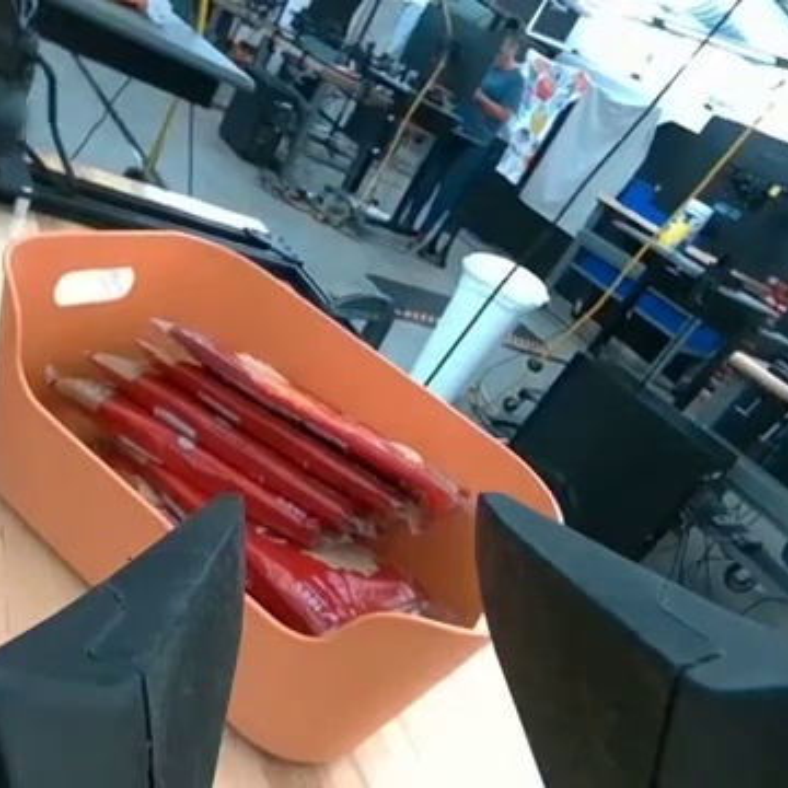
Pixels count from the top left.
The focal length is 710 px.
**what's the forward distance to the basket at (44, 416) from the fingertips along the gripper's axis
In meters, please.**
Around 0.179 m forward.

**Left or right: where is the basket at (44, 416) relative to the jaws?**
Hmm, left.

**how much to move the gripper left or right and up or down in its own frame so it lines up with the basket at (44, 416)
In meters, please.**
Move the gripper 0.118 m left and 0.056 m down.

